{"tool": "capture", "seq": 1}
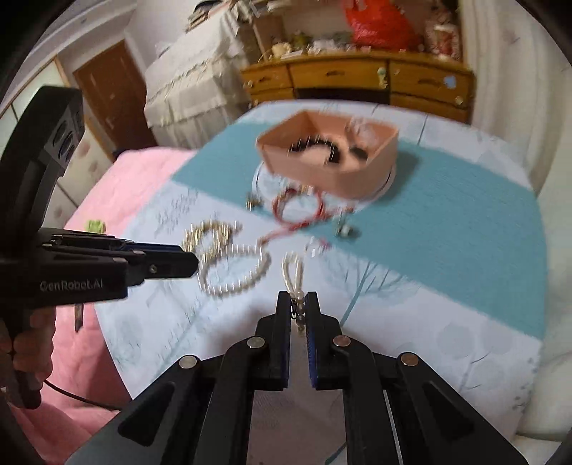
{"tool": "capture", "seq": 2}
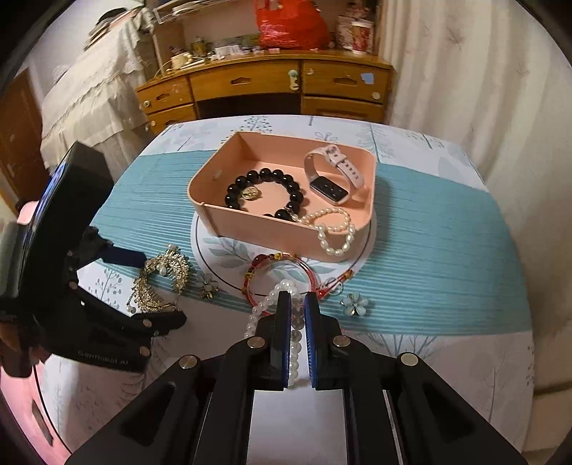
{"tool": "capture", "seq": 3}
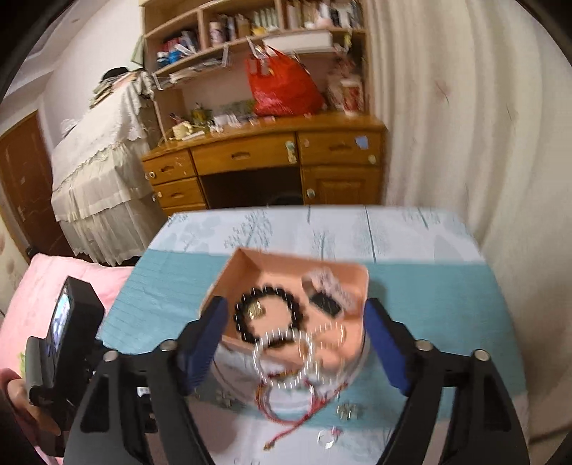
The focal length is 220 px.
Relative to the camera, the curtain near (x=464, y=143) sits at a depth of 34 cm.
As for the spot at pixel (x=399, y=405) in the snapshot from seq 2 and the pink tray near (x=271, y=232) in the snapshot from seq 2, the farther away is the pink tray near (x=271, y=232) in the snapshot from seq 2.
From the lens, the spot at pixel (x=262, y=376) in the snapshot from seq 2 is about 7 cm away.
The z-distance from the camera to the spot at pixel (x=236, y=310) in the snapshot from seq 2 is 18 cm.
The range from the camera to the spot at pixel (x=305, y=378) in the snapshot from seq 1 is 16 cm.
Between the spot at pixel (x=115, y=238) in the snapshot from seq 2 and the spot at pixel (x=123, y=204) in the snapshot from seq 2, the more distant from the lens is the spot at pixel (x=123, y=204) in the snapshot from seq 2.
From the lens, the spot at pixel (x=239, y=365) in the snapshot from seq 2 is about 7 cm away.
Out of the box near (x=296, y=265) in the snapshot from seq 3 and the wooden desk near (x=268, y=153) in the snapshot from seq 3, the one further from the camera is the wooden desk.
